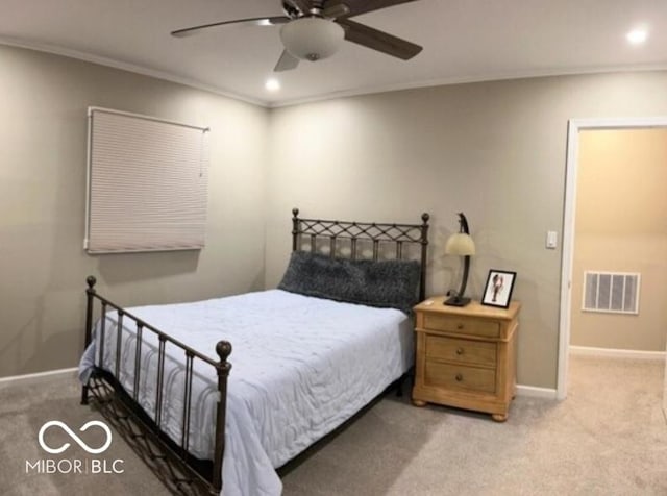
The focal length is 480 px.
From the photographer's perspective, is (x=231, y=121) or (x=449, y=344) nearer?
(x=449, y=344)

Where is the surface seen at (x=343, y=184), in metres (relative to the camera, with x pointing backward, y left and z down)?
(-4.47, -0.09, -0.59)

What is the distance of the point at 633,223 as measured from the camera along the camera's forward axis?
476 cm

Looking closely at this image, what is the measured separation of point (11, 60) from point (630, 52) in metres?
4.15

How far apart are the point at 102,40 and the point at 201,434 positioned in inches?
107

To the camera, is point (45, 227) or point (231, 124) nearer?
point (45, 227)

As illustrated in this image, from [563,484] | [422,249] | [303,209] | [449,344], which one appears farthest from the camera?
[303,209]

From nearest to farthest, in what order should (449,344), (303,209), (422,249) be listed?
1. (449,344)
2. (422,249)
3. (303,209)

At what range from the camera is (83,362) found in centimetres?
314

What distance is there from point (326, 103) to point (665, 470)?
3.73m

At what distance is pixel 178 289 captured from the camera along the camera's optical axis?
4.30 meters

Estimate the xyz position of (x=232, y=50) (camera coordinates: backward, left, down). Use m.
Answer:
(-3.37, 0.71, -1.39)

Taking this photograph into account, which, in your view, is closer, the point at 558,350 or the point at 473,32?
the point at 473,32

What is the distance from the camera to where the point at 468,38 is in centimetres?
299

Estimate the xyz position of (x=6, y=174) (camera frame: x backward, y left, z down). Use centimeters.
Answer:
(-333, 227, -51)

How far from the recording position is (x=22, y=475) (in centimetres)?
239

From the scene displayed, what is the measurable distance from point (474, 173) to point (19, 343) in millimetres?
3653

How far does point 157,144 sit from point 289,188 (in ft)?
4.41

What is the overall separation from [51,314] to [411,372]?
276 cm

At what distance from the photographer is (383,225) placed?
167 inches

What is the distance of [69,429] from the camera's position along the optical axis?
2.88 meters

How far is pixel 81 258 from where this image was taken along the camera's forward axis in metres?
3.68

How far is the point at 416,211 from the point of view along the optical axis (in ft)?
13.4
